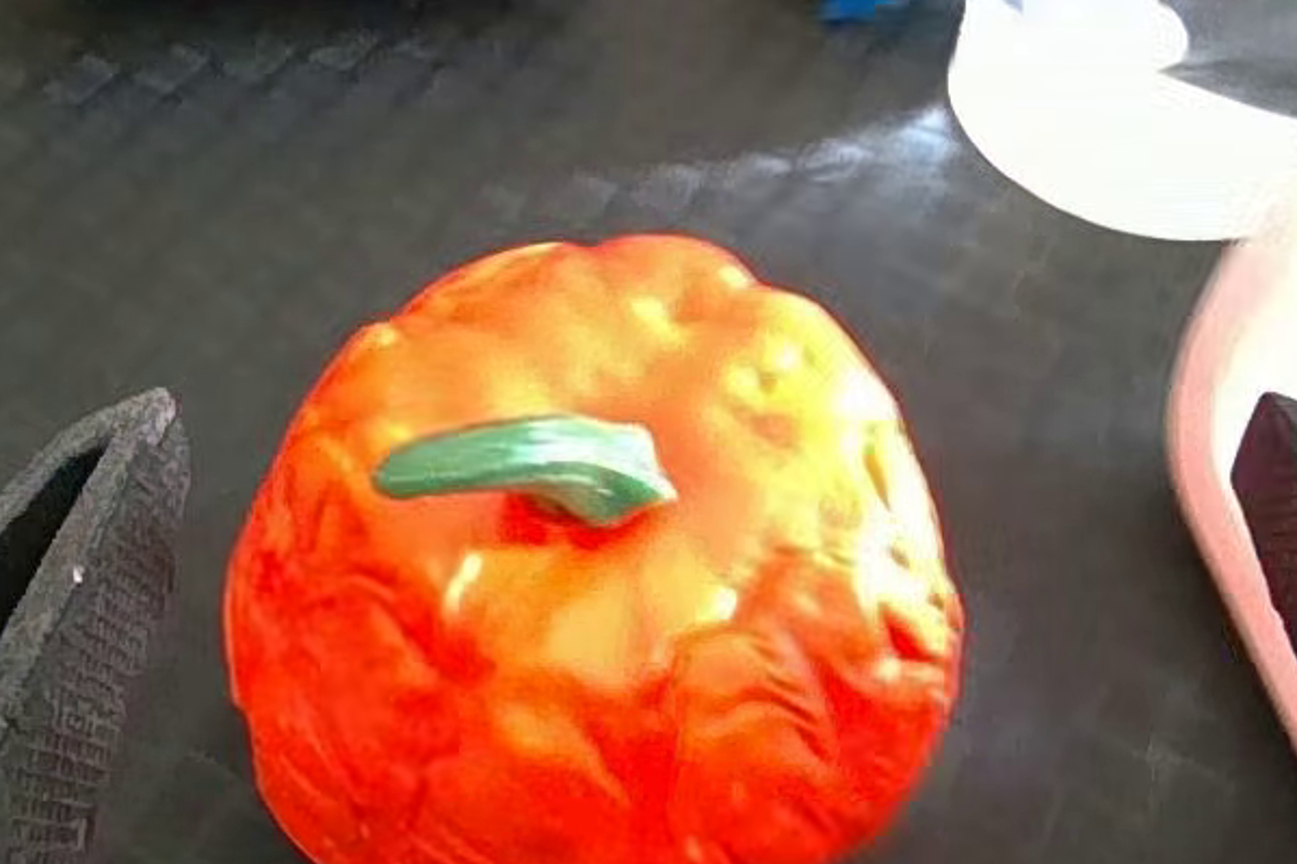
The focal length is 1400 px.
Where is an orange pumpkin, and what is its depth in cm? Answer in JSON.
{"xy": [596, 603], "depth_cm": 12.4}
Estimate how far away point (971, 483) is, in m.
0.201
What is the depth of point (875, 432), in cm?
14.1
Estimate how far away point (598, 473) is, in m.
0.123
